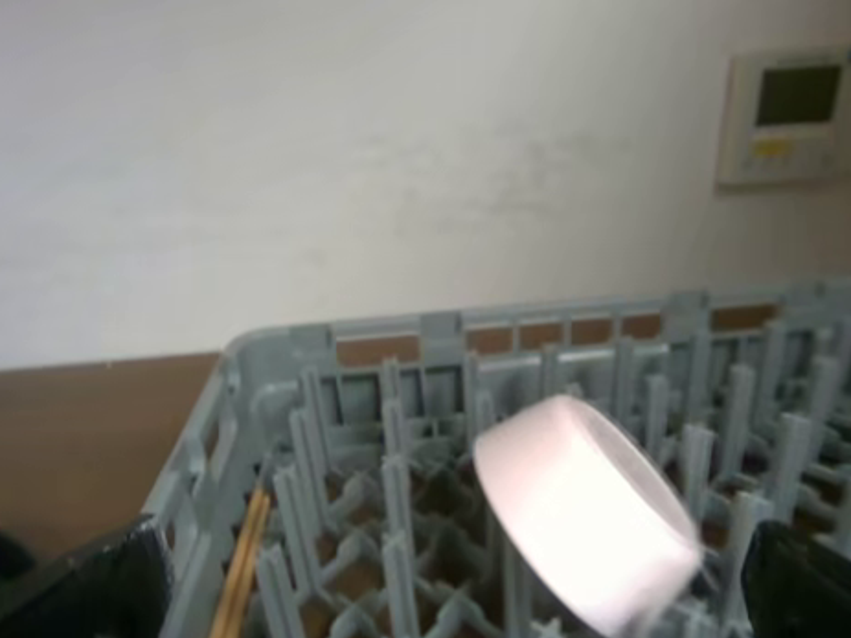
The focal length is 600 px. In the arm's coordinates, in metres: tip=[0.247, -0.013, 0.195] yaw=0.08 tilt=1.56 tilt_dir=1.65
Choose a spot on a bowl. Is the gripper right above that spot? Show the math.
Bowl: at (589, 515)
Spot straight below the gripper: below the image
Gap right in the image ≈ 0.049 m
Gap up in the image ≈ 0.114 m
Image right, in the arm's axes = (cos(yaw), sin(yaw)) = (cos(0.08), sin(0.08)) = (0.997, 0.080)
Image up, in the arm's axes = (-sin(yaw), cos(yaw)) = (-0.080, 0.997)
Move = gap right × image right + gap up × image up = 0.049 × (0.997, 0.080) + 0.114 × (-0.080, 0.997) = (0.040, 0.118) m
Target = tip + move = (0.247, -0.013) + (0.040, 0.118) = (0.287, 0.105) m
Length of the move = √(0.040² + 0.118²) = 0.125 m
Lined up (within 0.02 m)? 0.125 ≥ 0.02, so no
